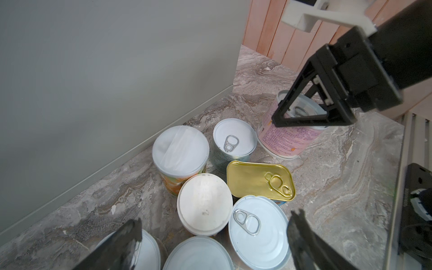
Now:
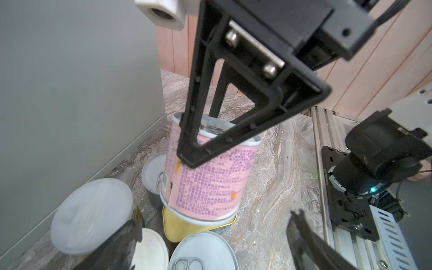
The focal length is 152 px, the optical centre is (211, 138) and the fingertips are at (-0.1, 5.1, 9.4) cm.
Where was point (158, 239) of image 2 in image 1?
[225, 185]
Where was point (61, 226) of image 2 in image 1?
[159, 152]
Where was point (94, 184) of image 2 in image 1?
[181, 128]
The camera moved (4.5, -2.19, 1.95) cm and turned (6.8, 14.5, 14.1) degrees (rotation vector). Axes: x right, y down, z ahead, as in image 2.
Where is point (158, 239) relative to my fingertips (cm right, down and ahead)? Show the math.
Match in image 1: (225, 185)
Lens distortion: small
With the camera's turn undone = (225, 185) rotated by (-6.8, -14.5, -14.1) degrees = (200, 205)
Disparity in x = 200 - 158 = 42 px
Pixels from centre = 200 - 211 = -11 px
Depth = (focal length · move right - pixels from centre · move ahead) / disparity = (152 · 4.5 - (-11) · 1.95) / 42 = (684 - (-21.45)) / 42 = 705.45 / 42 = 16.8 cm
Right of the camera ≈ -5.9 cm
Down from the camera ≈ 10.4 cm
Offset = (right, down, depth) - fingertips = (-5.9, 10.4, 16.8) - (-0.1, 5.1, 9.4) = (-5.8, 5.3, 7.4) cm
If I closed now, would that point be between the fingertips? no
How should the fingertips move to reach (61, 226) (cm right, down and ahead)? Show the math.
Match in image 1: (159, 152)
Lens distortion: small
With the camera's turn undone = (159, 152) rotated by (-6.8, -14.5, -14.1) degrees = (118, 193)
Disparity in x = 118 - 61 = 57 px
Pixels from centre = 118 - 211 = -93 px
Depth = (focal length · move right - pixels from centre · move ahead) / disparity = (152 · 4.5 - (-93) · 1.95) / 57 = (684 - (-181.35)) / 57 = 865.35 / 57 = 15.2 cm
Right of the camera ≈ -15.1 cm
Down from the camera ≈ 8.2 cm
Offset = (right, down, depth) - fingertips = (-15.1, 8.2, 15.2) - (-0.1, 5.1, 9.4) = (-15.0, 3.1, 5.8) cm
If I closed now, would that point be between the fingertips? no
